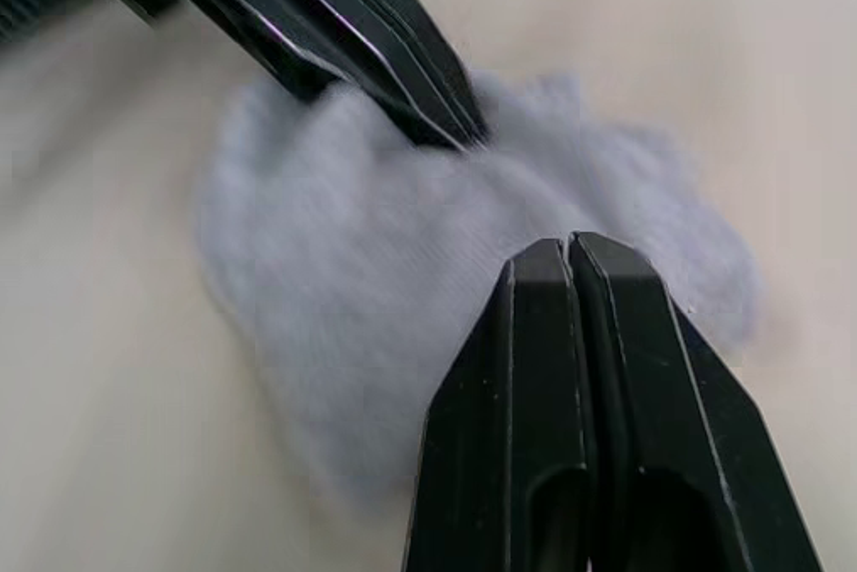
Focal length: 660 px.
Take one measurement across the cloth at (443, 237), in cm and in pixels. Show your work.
True span ≈ 9.5 cm
Edges: (238, 326), (668, 141)
Span in the image = √((668 - 238)² + (326 - 141)²) = 468 px
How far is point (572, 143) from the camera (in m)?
0.130
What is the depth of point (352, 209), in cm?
11.7
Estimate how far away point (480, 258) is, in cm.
11.0
